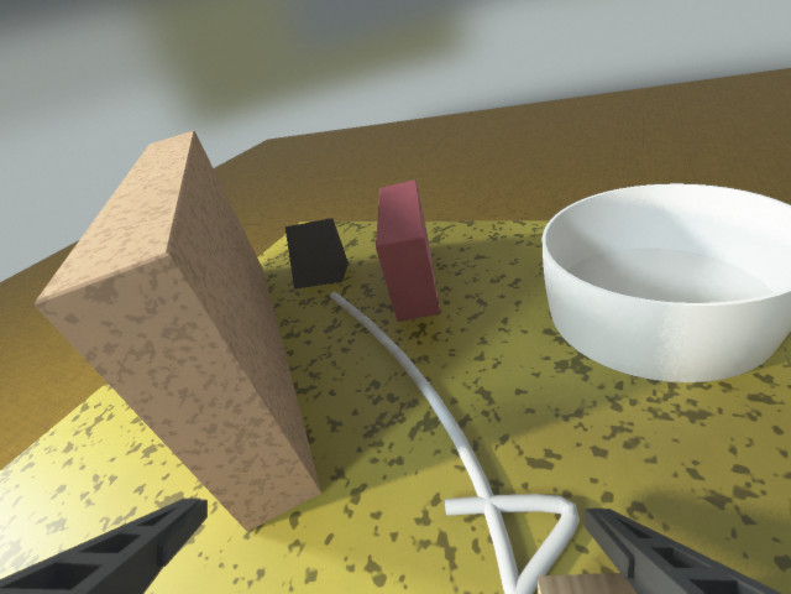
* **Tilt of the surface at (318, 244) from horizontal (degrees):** 56°
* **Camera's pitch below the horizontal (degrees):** 34°
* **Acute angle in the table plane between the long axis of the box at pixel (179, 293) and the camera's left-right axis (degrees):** 68°
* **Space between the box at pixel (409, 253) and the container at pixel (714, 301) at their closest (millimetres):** 64 millimetres
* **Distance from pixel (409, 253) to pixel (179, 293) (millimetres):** 143 millimetres
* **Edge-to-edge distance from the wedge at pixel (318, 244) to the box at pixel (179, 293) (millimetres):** 20 millimetres
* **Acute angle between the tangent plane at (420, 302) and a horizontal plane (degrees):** 90°
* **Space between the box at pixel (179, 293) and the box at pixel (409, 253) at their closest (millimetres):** 76 millimetres
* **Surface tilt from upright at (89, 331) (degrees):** 0°
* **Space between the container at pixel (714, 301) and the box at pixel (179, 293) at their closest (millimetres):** 143 millimetres
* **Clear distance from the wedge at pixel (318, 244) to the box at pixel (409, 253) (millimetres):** 43 millimetres
